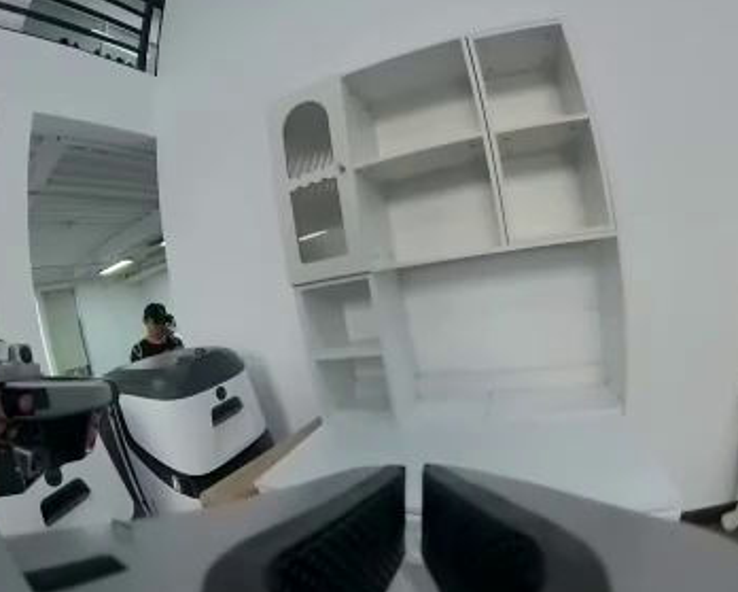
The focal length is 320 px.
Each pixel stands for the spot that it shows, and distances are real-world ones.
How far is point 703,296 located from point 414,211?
41.64 inches

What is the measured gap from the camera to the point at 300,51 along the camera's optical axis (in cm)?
123.8

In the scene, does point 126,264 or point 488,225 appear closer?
point 488,225

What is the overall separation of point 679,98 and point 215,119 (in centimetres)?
200.1

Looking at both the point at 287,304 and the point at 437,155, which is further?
the point at 287,304

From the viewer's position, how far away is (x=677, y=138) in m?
0.708

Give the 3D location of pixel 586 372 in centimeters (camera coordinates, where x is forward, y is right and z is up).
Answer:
(90.8, 72.6, -25.6)

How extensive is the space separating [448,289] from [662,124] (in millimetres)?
944

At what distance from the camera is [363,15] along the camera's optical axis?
1.092 metres

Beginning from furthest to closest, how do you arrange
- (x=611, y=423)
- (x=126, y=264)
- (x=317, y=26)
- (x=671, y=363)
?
(x=126, y=264), (x=317, y=26), (x=671, y=363), (x=611, y=423)

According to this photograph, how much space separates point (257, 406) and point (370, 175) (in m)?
1.067

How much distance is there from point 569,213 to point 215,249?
1.582 meters

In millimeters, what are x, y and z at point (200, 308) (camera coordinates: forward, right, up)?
(1692, -930, -64)

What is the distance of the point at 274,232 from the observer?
1.398 m

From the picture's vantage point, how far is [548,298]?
0.956 meters

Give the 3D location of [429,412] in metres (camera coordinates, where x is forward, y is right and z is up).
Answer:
(1.033, 0.201, -0.399)

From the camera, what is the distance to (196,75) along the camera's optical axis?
5.084ft

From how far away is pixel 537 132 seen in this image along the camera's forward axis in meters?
0.748

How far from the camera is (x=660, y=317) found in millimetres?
806

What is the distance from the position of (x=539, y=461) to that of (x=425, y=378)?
1.870 ft

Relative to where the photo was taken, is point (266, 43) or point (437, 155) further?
point (266, 43)

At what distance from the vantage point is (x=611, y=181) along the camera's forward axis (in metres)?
0.652

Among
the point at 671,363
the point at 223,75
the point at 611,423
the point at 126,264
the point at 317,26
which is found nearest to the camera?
the point at 611,423
